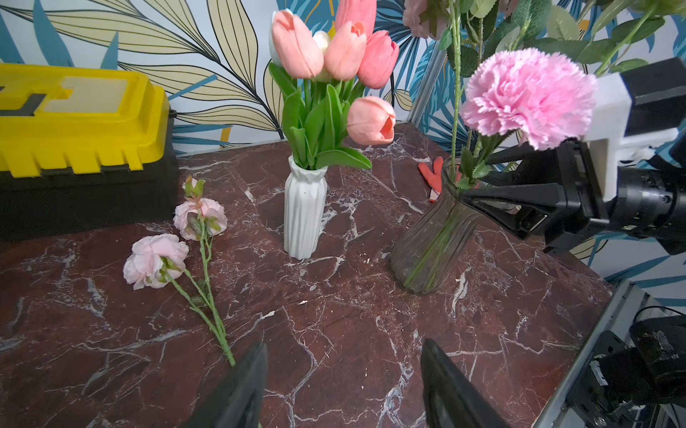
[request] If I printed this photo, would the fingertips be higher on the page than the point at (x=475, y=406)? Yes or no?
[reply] Yes.
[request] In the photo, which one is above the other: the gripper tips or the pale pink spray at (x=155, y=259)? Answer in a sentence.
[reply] The pale pink spray at (x=155, y=259) appears above the gripper tips in the photo.
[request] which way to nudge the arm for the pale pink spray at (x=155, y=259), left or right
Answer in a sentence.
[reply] The pale pink spray at (x=155, y=259) is positioned to the gripper's left.
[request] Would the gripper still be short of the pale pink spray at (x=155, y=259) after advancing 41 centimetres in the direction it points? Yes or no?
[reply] no
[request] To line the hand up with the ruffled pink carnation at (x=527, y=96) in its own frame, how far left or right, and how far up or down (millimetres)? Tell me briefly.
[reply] Shift 114 millimetres right and 81 millimetres up.
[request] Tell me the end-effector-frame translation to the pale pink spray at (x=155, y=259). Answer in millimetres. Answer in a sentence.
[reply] It's 254 millimetres left, 113 millimetres down and 202 millimetres forward in the gripper's frame.
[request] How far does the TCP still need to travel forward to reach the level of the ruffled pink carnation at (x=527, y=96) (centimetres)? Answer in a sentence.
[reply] In the gripper's forward direction, the gap from the tips to the ruffled pink carnation at (x=527, y=96) measures 9.9 centimetres.
